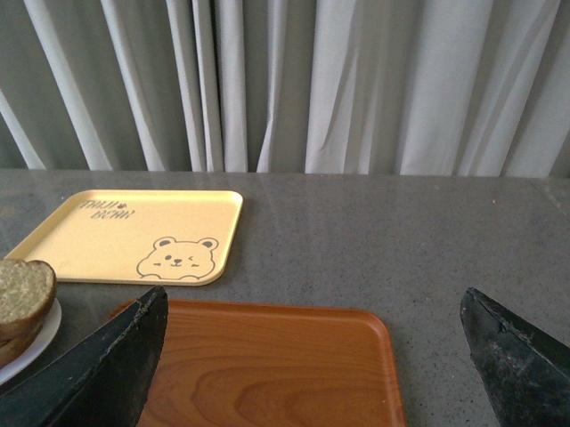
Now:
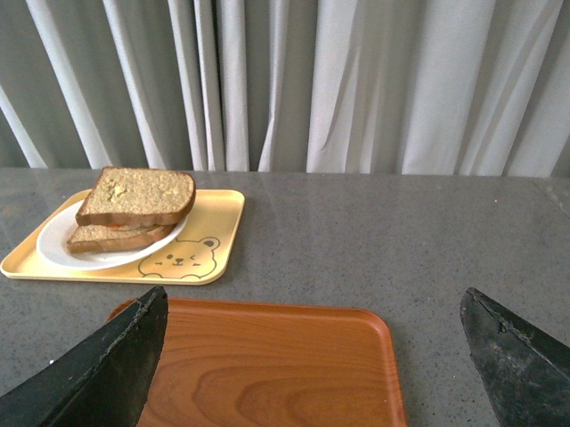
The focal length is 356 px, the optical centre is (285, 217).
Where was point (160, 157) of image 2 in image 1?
[159, 159]
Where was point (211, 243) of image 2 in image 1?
[210, 244]
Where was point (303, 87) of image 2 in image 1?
[301, 88]
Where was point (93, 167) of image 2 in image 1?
[92, 168]
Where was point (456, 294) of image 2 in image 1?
[454, 294]
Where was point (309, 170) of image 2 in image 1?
[308, 171]
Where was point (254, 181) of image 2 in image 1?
[252, 182]
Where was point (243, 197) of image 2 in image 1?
[242, 197]
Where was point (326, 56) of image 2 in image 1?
[324, 57]
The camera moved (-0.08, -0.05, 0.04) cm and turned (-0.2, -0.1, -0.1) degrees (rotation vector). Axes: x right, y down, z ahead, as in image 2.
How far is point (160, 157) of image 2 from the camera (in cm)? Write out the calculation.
In image 1: (159, 159)
Lens distortion: small
Without the rotation = (159, 159) rotated by (0.2, 0.1, 0.1) degrees = (160, 158)
Shift in y = 158 - 157 = 1 px, too small to triangulate
Depth by eye ≈ 71.0 cm
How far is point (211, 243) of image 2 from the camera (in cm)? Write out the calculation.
In image 1: (210, 244)
Lens distortion: small
Without the rotation = (210, 244) rotated by (0.2, 0.1, 0.1) degrees = (211, 243)
Shift in x = 211 - 211 = 0 px, too small to triangulate
Depth by eye ≈ 51.1 cm
